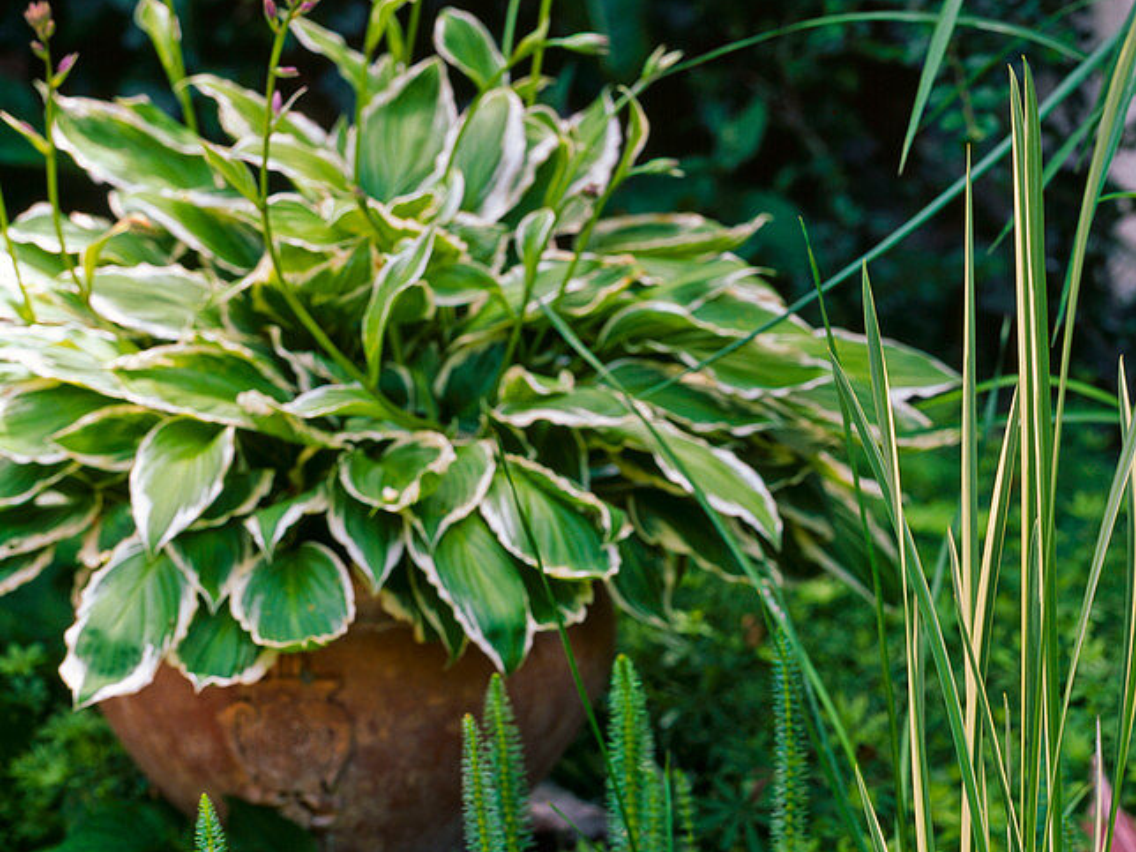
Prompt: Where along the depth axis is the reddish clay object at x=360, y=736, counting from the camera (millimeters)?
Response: Somewhere near 1991mm.

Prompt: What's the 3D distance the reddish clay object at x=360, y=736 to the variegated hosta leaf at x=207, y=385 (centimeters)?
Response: 29.0cm or so.

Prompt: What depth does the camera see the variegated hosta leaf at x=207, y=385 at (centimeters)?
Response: The variegated hosta leaf at x=207, y=385 sits about 188.1cm away.

